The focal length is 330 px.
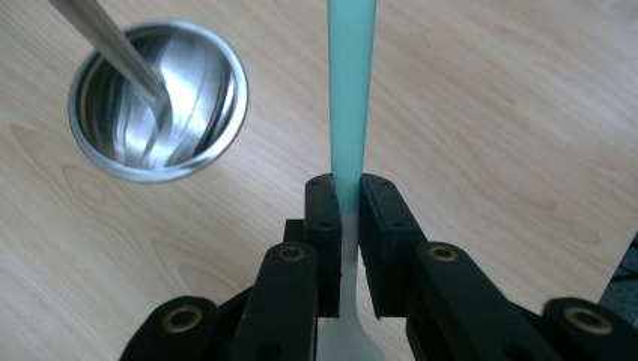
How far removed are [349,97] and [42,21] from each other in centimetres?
34.1

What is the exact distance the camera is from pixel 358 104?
84 millimetres

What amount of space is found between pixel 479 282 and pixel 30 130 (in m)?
0.337

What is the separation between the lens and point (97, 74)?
269 millimetres

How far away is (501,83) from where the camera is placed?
0.289m

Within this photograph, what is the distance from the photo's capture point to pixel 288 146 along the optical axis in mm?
269

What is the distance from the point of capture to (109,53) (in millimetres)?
201

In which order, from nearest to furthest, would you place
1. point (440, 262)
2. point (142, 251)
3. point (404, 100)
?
point (440, 262) < point (142, 251) < point (404, 100)

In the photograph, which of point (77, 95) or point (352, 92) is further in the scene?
point (77, 95)

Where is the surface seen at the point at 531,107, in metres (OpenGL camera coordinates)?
(0.188, 0.065, -0.285)

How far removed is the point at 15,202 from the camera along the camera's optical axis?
25.1 cm

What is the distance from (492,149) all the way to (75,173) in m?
0.341

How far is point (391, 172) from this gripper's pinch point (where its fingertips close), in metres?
0.164

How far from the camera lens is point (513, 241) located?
25.9cm

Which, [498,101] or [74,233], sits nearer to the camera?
[74,233]

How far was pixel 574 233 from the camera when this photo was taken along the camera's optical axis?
262 millimetres

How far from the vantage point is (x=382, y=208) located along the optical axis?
3.36 inches

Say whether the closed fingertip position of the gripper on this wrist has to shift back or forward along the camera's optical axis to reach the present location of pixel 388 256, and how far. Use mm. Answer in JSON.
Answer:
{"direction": "back", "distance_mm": 35}

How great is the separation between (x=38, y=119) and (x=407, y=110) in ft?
1.003

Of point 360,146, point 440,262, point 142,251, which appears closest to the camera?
point 440,262

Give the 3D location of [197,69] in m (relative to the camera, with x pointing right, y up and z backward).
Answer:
(-0.103, 0.095, -0.279)

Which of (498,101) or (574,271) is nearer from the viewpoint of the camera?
(574,271)

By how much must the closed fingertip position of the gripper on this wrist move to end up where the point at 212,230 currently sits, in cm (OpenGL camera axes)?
(-9.0, -3.0, -14.0)

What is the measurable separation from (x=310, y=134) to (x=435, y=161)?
0.348 feet

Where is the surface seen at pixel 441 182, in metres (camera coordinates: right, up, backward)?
(0.102, -0.001, -0.267)

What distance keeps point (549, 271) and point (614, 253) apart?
57 millimetres

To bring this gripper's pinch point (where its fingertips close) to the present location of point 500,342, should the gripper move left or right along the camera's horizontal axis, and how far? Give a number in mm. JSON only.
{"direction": "right", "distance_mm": 18}
